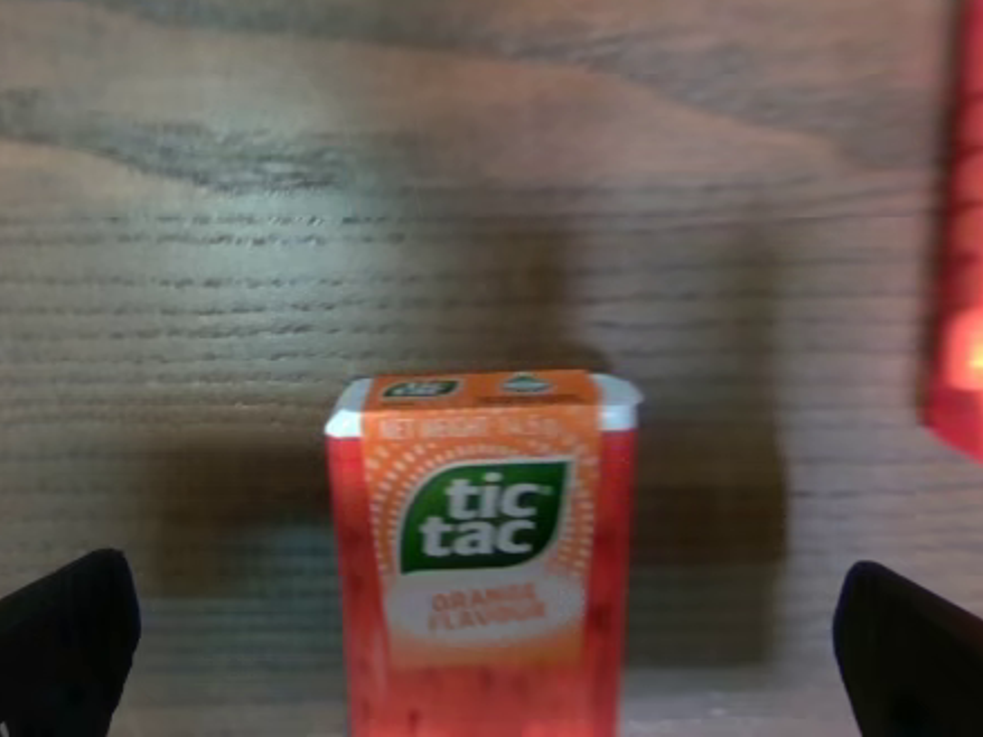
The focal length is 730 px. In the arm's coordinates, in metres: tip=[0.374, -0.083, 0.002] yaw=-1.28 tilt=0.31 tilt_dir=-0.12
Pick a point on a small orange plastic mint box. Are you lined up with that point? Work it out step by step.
Small orange plastic mint box: pixel (487, 540)
Going straight down, the gripper lands at: (472, 604)
Error right in the picture ≈ 0.002 m
Error up in the picture ≈ 0.012 m
Picture right, in the arm's axes = (cos(yaw), sin(yaw)) = (cos(-1.28), sin(-1.28)) = (0.287, -0.958)
Picture up, in the arm's axes = (-sin(yaw), cos(yaw)) = (0.958, 0.287)
Move = error right * picture right + error up * picture up = 0.002 * (0.287, -0.958) + 0.012 * (0.958, 0.287) = (0.012, 0.002) m
Target = tip + move = (0.374, -0.083) + (0.012, 0.002) = (0.386, -0.081) m
Distance to move = sqrt(0.012^2 + 0.002^2) = 0.012 m
Lined up (within 0.02 m)? 0.012 < 0.02, so yes
